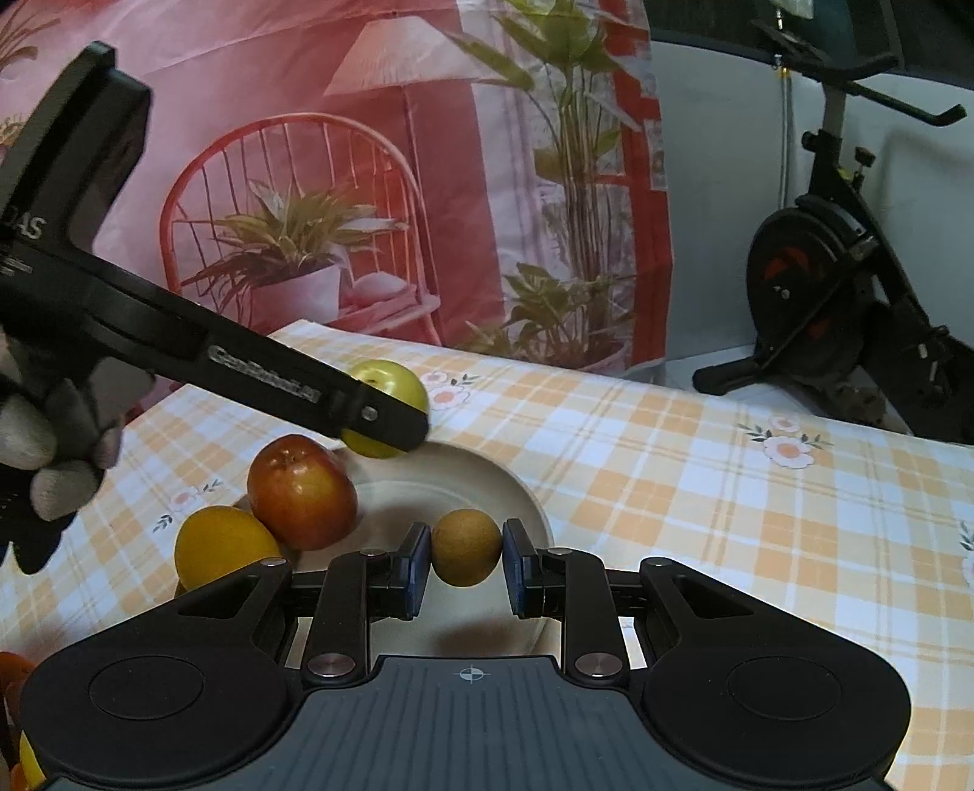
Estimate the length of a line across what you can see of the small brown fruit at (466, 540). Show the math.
Real span ≈ 2.3 cm
Edges: (466, 508), (466, 586)
Span in pixels = 586 - 508 = 78 px
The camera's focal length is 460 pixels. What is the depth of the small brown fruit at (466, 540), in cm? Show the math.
Depth = focal length * real span / span in pixels = 460 * 2.3 / 78 = 13.6 cm
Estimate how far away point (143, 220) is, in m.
0.488
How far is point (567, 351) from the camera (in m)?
0.854
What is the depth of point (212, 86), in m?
0.428
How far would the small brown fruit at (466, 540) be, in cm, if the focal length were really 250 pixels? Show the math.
Depth = focal length * real span / span in pixels = 250 * 2.3 / 78 = 7.4 cm
